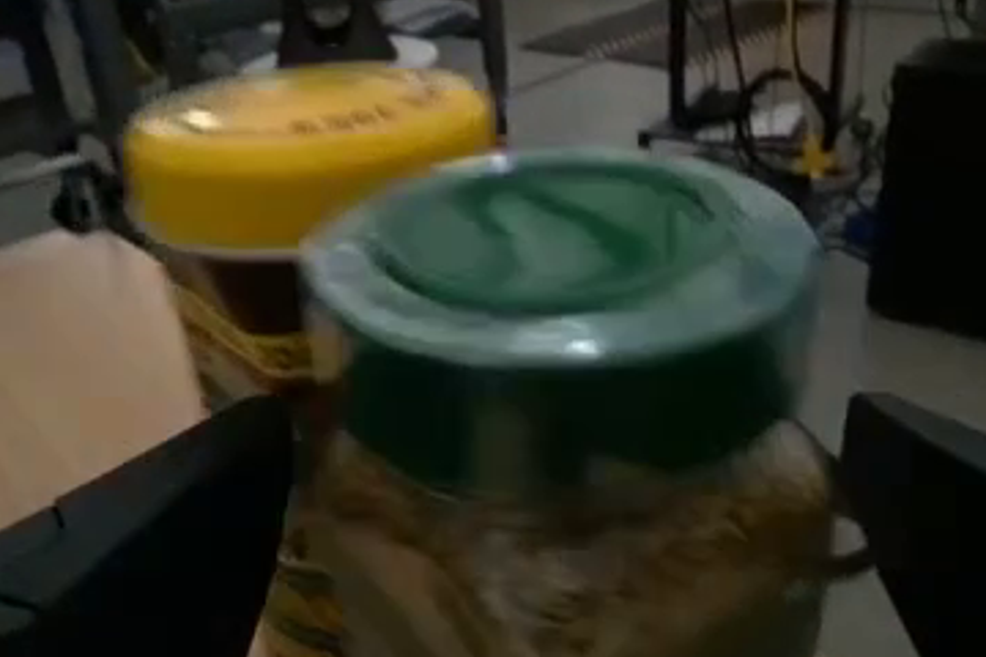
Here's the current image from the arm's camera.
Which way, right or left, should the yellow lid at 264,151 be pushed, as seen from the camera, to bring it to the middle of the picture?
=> Right
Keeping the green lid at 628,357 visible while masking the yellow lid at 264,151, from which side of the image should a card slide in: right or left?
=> Left
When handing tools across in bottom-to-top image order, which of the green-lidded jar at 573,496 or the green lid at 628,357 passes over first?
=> The green-lidded jar
